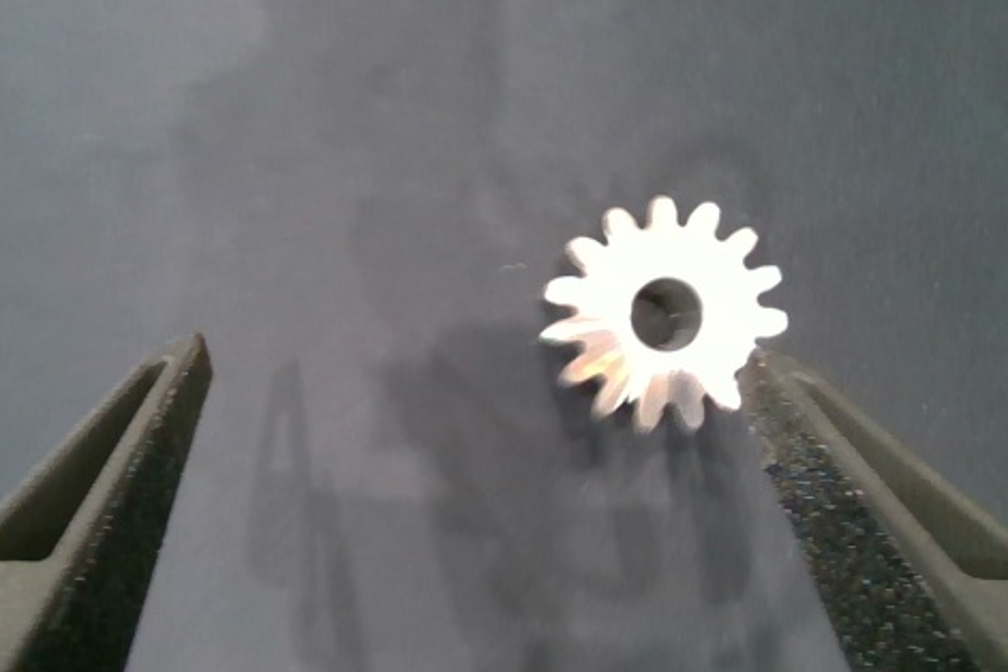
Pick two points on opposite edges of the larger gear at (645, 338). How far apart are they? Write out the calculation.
Actual span ≈ 5.8 cm
Edges: (599, 416), (719, 215)
Apparent span = √((719 − 599)² + (416 − 215)²) = 234 px
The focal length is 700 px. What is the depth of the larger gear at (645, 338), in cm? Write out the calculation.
Distance = focal length × actual span ÷ apparent span = 700 × 5.8 ÷ 234 = 17.4 cm
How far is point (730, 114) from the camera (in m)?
0.18
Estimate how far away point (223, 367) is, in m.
0.19
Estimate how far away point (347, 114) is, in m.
0.18
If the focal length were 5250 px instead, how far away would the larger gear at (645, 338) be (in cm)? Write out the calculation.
Distance = focal length × actual span ÷ apparent span = 5250 × 5.8 ÷ 234 = 130.1 cm
